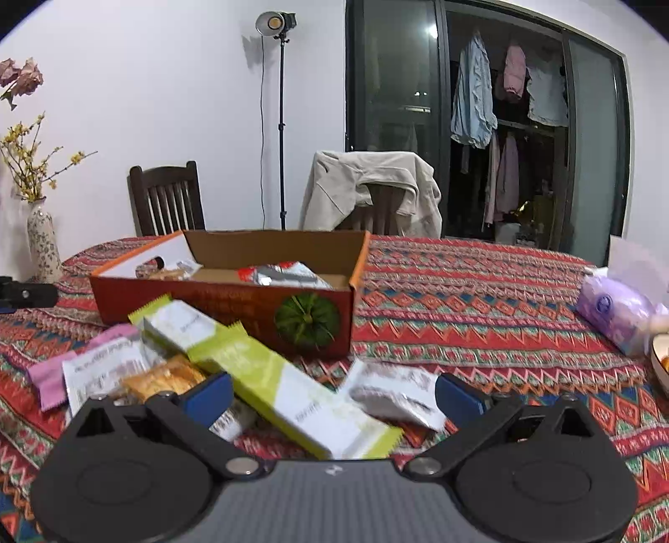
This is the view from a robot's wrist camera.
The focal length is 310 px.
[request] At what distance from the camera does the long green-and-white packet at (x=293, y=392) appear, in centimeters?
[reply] 19.8 centimeters
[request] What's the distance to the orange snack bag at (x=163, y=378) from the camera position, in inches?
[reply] 7.3 inches
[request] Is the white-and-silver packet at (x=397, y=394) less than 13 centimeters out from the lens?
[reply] no
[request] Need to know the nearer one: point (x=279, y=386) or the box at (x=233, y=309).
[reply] point (x=279, y=386)
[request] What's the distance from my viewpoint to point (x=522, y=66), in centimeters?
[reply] 167.7 centimeters
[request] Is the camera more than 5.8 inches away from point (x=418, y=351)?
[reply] yes
